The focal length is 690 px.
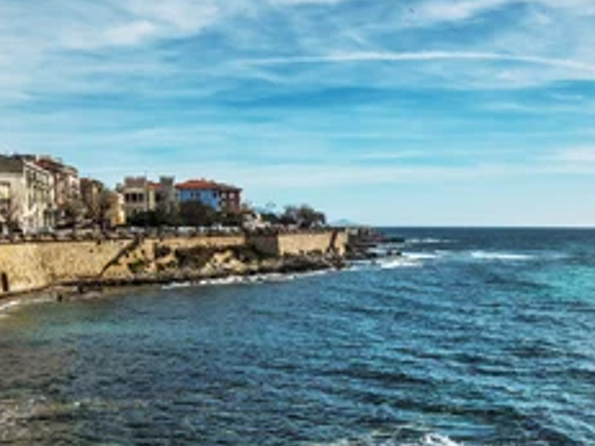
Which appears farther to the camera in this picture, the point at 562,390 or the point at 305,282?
the point at 305,282

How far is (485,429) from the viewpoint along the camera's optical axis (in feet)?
74.4

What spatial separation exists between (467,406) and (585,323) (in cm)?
2588

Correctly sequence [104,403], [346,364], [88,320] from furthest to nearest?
[88,320] > [346,364] > [104,403]

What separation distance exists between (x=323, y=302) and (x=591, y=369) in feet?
101

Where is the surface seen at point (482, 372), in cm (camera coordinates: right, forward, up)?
(900, 3208, -729)

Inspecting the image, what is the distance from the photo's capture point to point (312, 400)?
88.9 ft

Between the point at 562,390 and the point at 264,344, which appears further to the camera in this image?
the point at 264,344

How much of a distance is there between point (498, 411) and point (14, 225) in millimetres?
70623

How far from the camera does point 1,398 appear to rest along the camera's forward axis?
88.7ft

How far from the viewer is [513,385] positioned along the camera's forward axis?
95.5ft

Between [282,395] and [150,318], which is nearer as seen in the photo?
[282,395]

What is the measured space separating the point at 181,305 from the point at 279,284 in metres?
20.2

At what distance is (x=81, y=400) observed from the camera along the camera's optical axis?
26.7 meters

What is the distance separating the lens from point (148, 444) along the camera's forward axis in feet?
70.1

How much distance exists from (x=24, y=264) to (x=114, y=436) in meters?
46.9

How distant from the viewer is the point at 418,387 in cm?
2915

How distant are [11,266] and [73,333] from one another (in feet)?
76.3

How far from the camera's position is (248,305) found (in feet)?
192

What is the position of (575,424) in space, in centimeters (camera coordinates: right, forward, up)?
(974, 2274, -704)

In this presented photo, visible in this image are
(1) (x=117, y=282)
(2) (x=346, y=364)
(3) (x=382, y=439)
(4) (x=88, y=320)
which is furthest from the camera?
(1) (x=117, y=282)

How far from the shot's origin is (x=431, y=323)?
48357mm

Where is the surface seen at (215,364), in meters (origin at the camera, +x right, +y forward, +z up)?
(-4.12, 34.15, -7.27)
